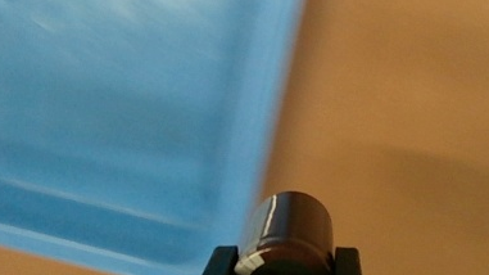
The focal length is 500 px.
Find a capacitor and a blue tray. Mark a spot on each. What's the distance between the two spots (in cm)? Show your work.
Capacitor: pixel (286, 235), depth ~ 14.2 cm
Blue tray: pixel (95, 49), depth ~ 28.5 cm
Difference across the image ~ 13.7 cm
Depth difference = 28.5 - 14.2 = 14.3 cm
Straight-line distance = sqrt(difference across the image**2 + depth difference**2) = sqrt(13.7**2 + 14.3**2) = 19.8 cm
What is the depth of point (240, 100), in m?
0.285
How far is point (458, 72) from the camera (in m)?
0.280
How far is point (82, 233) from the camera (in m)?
0.294
